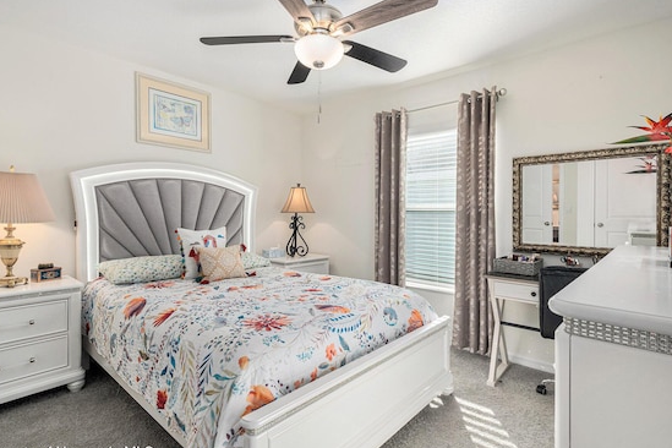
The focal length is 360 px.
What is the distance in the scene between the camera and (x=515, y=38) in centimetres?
268

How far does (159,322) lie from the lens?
1.82 meters

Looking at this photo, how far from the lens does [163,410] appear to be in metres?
1.67

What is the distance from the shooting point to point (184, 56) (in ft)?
9.63

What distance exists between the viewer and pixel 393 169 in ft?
12.0

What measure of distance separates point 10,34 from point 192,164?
1.58 metres

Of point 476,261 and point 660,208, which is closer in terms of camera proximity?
point 660,208

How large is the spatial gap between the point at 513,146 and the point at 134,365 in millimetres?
3142

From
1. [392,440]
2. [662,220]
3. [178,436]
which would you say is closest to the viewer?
[178,436]

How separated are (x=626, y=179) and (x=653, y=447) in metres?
2.47

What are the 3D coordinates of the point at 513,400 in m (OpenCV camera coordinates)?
(1.16, 1.16, 2.46)

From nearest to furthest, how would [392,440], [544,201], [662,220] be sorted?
[392,440] < [662,220] < [544,201]

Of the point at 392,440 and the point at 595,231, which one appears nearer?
the point at 392,440

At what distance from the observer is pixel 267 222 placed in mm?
4291

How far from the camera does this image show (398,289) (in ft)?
8.08

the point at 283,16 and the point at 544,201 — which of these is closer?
the point at 283,16

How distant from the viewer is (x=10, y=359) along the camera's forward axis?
2.14m

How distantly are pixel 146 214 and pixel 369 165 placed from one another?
7.47 feet

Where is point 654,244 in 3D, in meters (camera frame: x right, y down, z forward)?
(2.11, 0.13, 2.49)

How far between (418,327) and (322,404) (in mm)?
945

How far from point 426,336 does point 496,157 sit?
1.78 m

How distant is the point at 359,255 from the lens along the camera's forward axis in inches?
161

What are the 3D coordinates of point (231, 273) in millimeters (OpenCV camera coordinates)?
(-812, 383, 2777)
